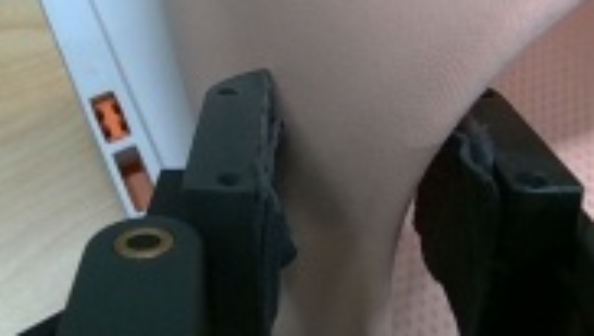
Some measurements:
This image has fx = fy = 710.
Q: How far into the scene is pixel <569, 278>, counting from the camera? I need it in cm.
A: 8
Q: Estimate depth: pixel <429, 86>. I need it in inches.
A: 3
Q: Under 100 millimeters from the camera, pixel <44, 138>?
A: No
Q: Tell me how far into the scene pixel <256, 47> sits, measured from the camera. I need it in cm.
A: 11
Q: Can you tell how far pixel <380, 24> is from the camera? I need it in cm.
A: 9
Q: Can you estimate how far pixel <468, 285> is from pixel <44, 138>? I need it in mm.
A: 255
